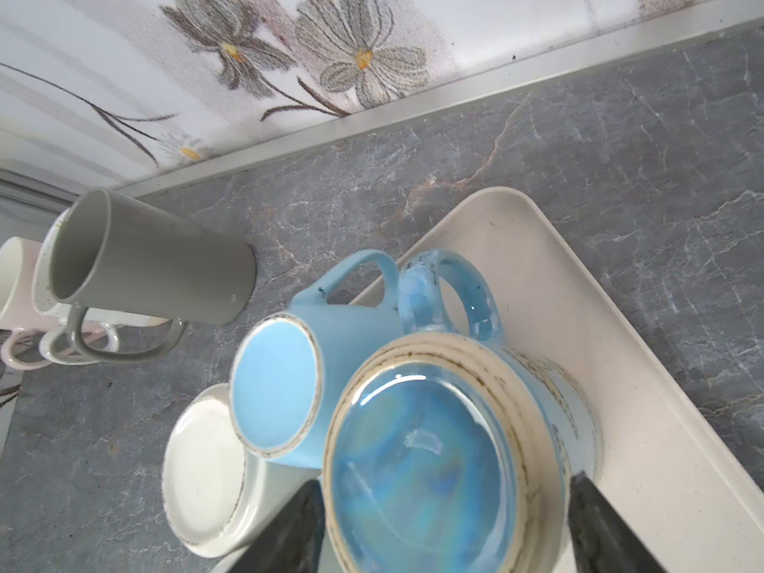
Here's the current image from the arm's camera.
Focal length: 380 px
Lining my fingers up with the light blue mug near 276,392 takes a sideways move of 2.8in to the left.
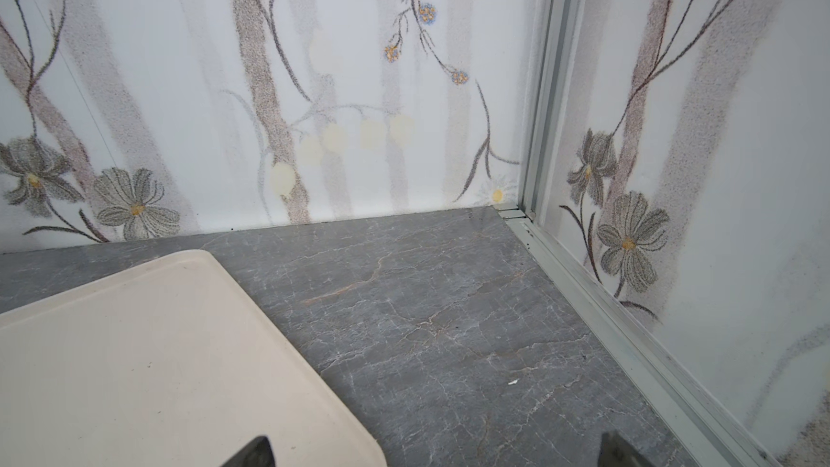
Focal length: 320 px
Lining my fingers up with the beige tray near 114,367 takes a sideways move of 10.6in to the left.
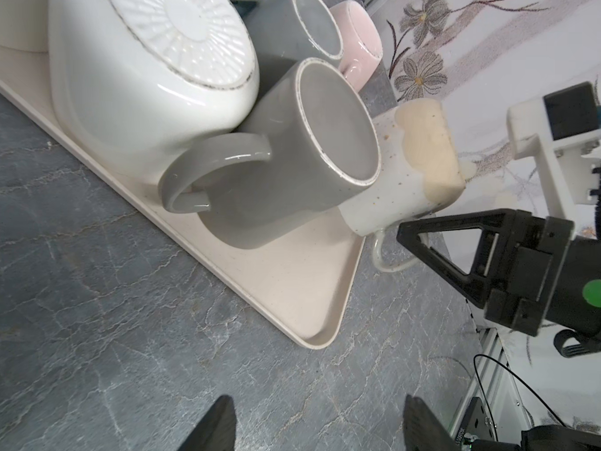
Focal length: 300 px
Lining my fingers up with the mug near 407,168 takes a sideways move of 2.6in to the right.
